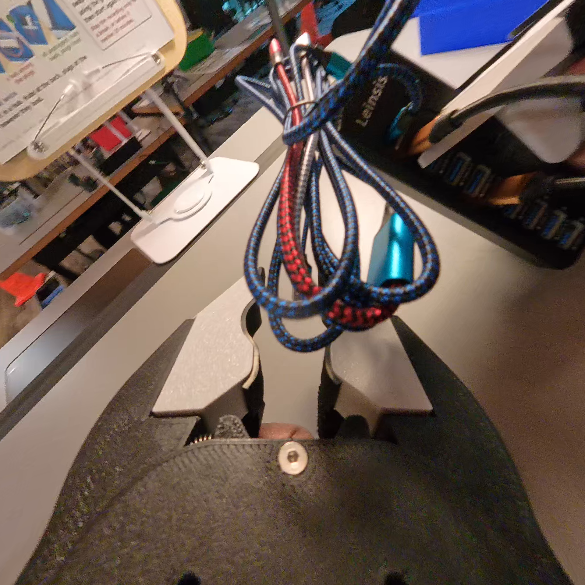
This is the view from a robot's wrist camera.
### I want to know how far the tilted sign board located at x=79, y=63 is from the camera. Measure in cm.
The camera is 30.3 centimetres from the tilted sign board located at x=79, y=63.

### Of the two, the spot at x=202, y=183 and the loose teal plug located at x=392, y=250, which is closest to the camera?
The loose teal plug located at x=392, y=250 is closer to the camera.

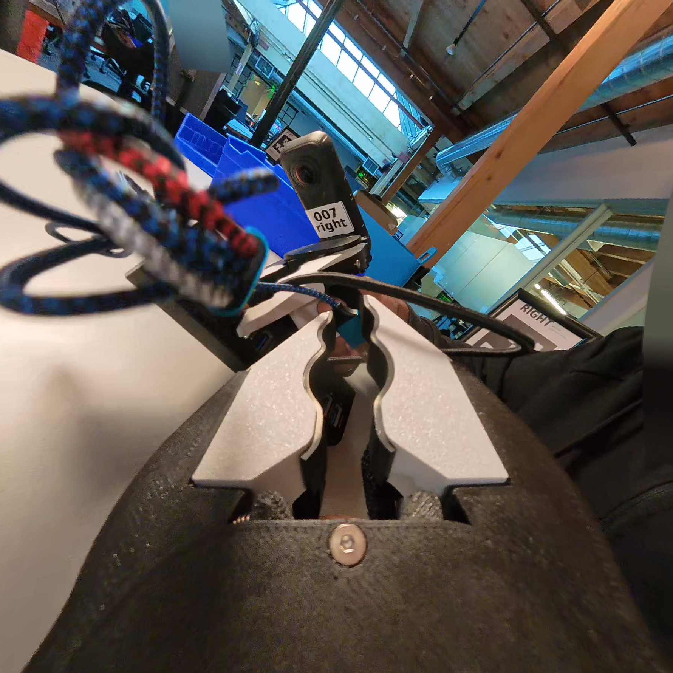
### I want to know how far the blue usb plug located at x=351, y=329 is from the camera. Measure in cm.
The camera is 17.5 centimetres from the blue usb plug located at x=351, y=329.

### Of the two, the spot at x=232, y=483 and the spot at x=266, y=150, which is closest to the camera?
The spot at x=232, y=483 is closer to the camera.

